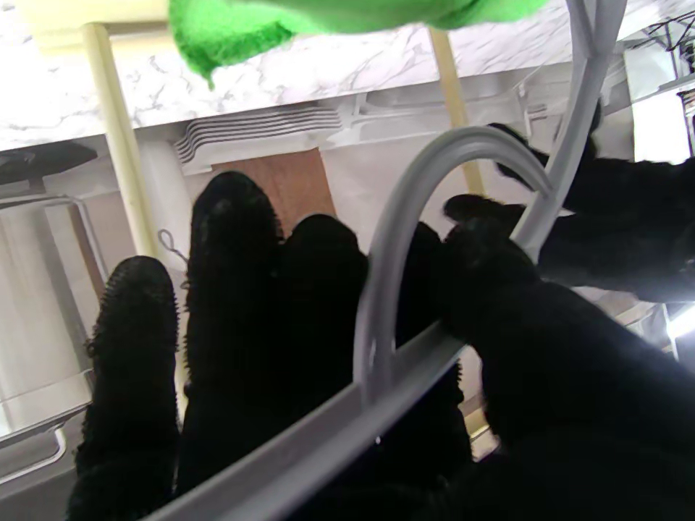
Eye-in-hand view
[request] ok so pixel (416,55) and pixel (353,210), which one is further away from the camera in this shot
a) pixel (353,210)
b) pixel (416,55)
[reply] a
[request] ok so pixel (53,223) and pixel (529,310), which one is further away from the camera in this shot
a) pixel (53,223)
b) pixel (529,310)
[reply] a
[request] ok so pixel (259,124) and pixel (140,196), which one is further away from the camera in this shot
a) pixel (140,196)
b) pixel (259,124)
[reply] b
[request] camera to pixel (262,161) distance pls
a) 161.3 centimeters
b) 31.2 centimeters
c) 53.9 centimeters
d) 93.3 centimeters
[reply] c
